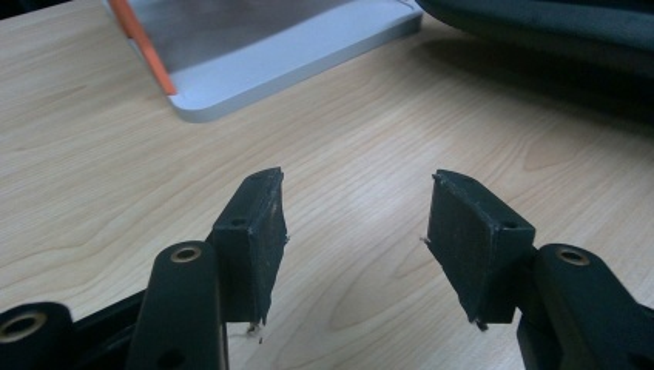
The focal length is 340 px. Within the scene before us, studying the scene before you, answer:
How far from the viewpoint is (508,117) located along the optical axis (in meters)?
0.229

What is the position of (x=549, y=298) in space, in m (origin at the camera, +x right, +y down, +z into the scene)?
(0.042, 0.021, 0.063)

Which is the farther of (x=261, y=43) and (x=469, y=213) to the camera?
(x=261, y=43)

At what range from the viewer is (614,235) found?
0.171m

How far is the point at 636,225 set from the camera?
0.174m

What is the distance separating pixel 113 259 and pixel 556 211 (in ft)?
0.788

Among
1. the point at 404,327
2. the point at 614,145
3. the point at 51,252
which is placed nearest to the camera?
the point at 404,327

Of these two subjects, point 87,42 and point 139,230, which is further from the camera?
point 87,42

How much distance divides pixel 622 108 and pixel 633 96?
0.013 metres

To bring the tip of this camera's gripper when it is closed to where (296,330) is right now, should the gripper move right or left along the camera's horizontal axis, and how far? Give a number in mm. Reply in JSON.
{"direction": "left", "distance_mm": 23}

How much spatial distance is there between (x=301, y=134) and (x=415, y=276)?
119 millimetres

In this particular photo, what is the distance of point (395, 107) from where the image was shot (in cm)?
24.2

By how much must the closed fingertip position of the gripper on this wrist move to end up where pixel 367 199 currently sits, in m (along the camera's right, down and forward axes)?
(0.014, 0.001, 0.079)

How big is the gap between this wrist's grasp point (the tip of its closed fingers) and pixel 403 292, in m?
0.068

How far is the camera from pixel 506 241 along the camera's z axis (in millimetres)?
74

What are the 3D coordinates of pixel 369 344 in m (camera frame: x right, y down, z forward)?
(0.018, 0.069, 0.145)

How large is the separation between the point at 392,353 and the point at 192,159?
16.6 cm

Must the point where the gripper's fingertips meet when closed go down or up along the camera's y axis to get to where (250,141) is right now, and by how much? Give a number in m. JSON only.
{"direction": "up", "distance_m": 0.037}

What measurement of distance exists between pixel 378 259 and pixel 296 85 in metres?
0.158

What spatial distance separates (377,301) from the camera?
0.156 m

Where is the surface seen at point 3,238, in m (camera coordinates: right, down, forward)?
(-0.183, 0.030, 0.188)

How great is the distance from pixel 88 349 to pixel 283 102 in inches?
8.29

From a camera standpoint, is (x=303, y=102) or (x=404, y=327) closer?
(x=404, y=327)

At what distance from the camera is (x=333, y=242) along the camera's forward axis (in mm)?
177

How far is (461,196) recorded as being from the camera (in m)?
0.088

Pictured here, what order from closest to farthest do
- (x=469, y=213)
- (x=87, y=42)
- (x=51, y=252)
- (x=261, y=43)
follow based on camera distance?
(x=469, y=213) → (x=51, y=252) → (x=261, y=43) → (x=87, y=42)

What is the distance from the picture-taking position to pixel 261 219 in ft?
0.263
